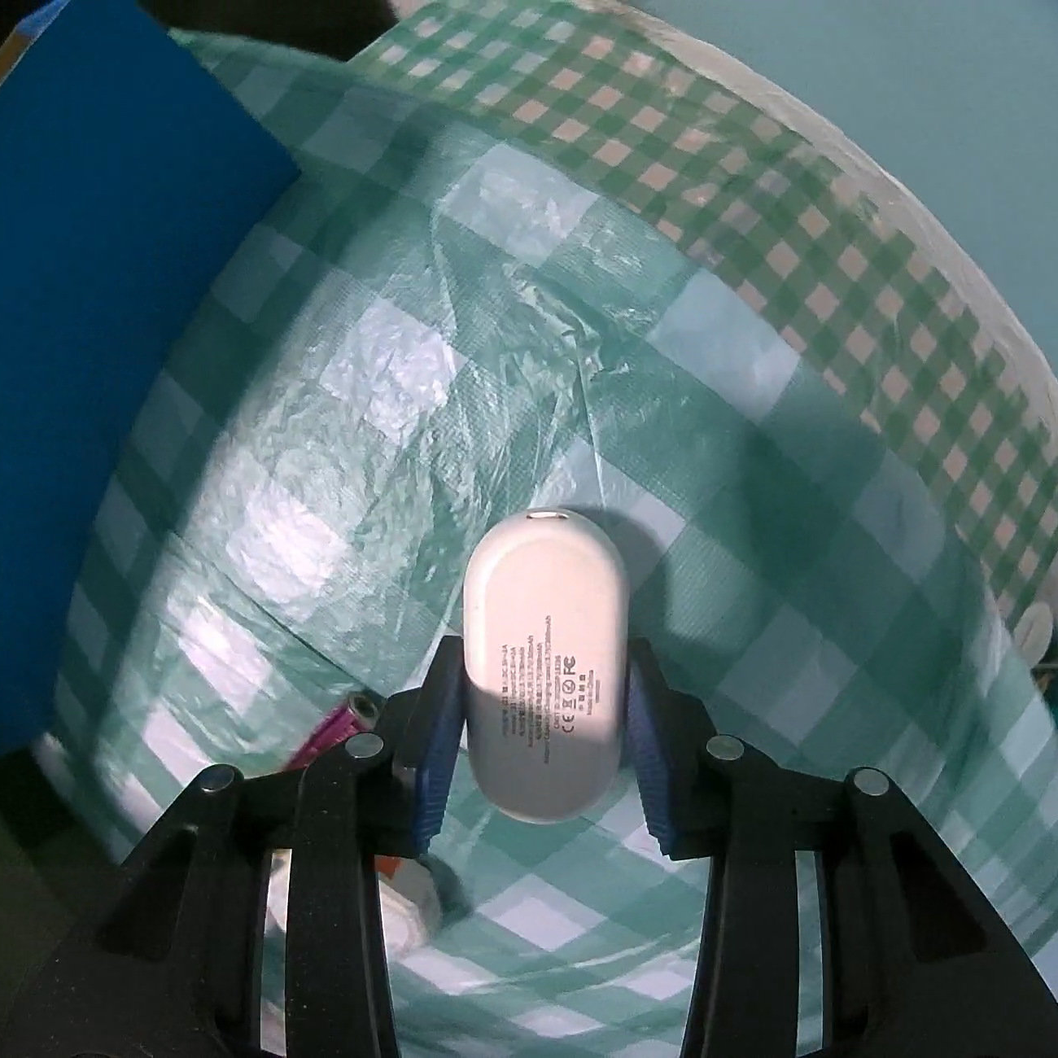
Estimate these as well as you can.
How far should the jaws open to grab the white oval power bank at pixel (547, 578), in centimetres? 3.4 cm
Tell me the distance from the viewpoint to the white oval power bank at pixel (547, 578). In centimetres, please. 10.4 cm
